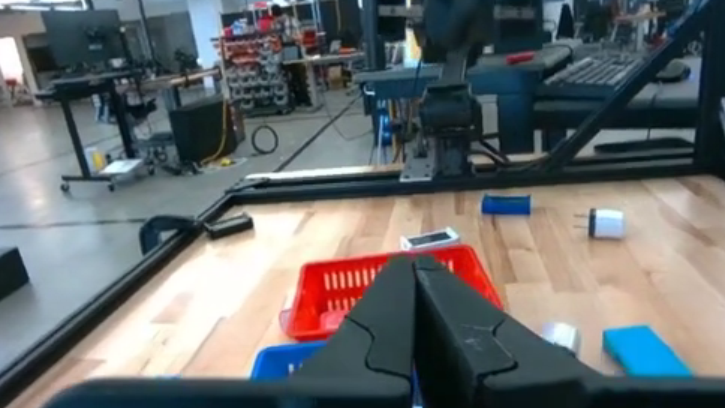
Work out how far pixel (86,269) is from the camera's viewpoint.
261.1 centimetres

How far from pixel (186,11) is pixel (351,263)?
519.0 centimetres

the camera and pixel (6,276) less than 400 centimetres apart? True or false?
True

